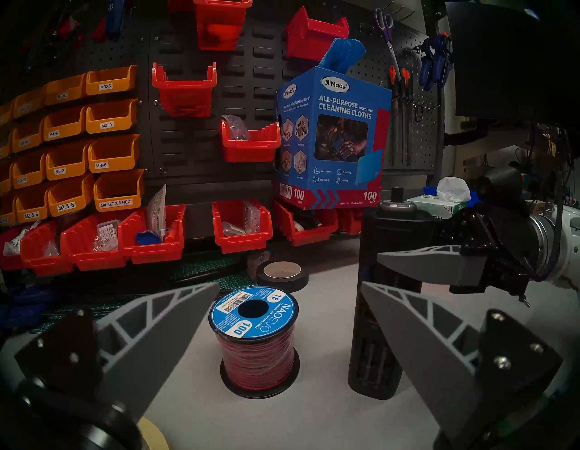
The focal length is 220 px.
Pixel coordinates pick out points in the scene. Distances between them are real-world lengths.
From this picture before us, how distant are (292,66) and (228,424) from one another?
0.69 metres

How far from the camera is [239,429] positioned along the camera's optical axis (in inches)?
7.13

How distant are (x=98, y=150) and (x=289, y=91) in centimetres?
40.7

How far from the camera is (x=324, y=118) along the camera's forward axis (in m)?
0.35

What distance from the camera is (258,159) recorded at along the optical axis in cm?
41.3

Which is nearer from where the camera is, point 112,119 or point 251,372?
point 251,372

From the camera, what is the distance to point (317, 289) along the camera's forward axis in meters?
0.43

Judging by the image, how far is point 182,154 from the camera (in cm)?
48.3

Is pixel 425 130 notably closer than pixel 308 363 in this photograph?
No

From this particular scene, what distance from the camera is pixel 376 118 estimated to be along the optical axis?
0.40 m

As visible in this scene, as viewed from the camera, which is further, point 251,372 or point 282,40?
point 282,40

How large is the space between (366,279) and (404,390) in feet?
0.51

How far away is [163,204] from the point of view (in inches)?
14.40

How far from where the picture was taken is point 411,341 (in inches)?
2.79

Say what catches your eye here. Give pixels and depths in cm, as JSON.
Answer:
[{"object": "screwdriver", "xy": [404, 130], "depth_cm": 67.2}]

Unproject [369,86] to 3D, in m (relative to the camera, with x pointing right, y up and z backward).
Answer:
(0.146, 0.253, -0.372)

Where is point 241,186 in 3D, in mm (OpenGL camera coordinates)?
(-121, 101, -551)

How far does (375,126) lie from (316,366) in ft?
1.35
